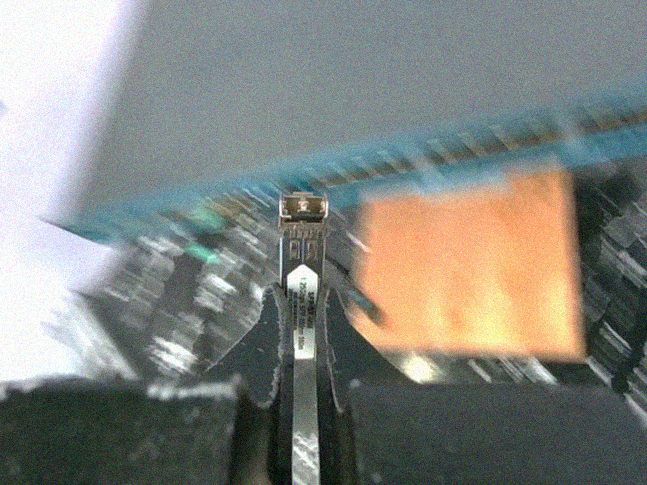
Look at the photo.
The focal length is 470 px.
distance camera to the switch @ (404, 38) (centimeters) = 25
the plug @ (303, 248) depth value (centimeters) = 14
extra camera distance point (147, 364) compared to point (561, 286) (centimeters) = 25
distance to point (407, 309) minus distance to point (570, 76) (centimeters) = 33
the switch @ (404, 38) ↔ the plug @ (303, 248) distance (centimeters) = 16
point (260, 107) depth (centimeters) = 29
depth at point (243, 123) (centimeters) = 29
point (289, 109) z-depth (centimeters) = 27
